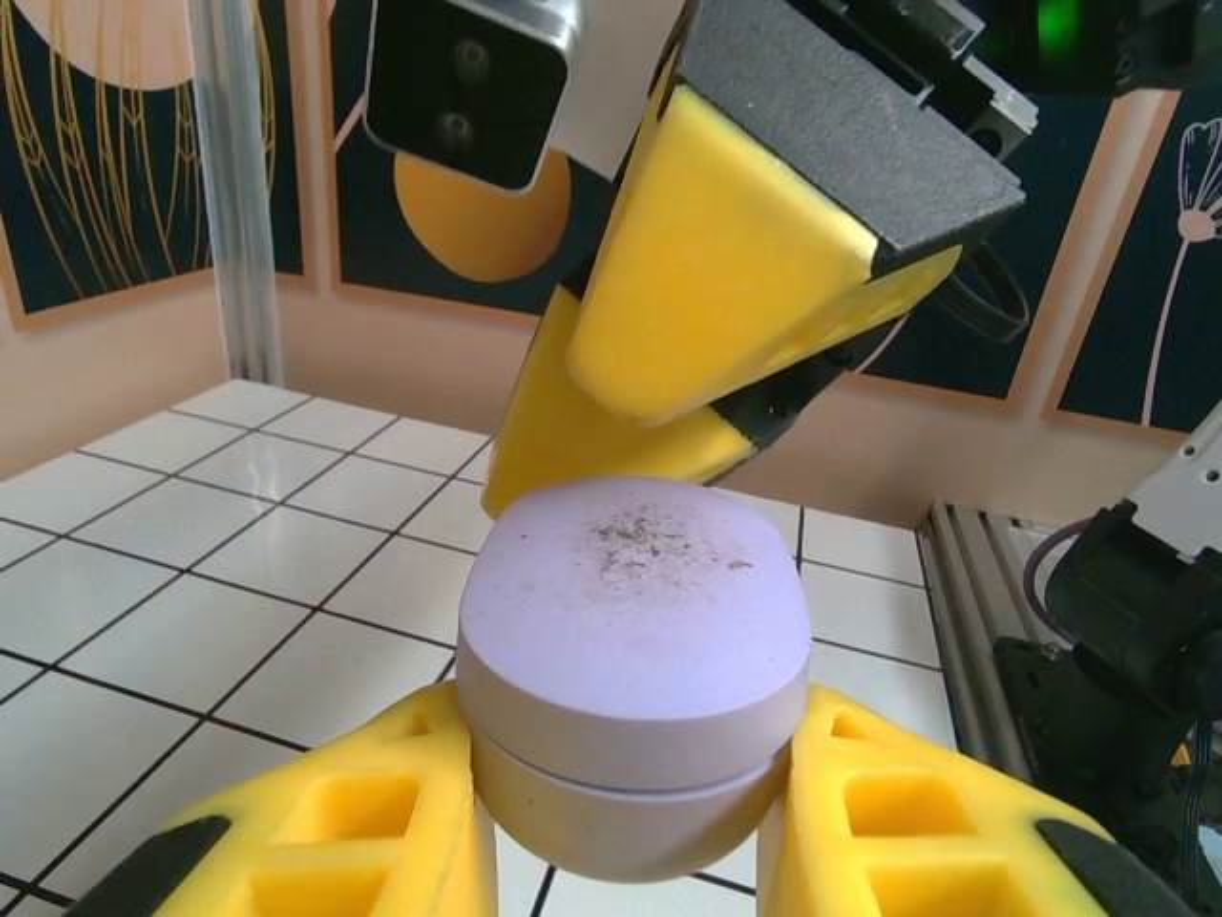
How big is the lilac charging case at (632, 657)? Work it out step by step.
Physical span ≈ 4.7 cm
Opposite edges: (618, 881), (645, 479)
Apparent span = √((645 − 618)² + (881 − 479)²) = 403 px
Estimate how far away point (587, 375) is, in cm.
10.1
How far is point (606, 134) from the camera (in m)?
0.181
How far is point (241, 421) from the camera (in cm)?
70.7
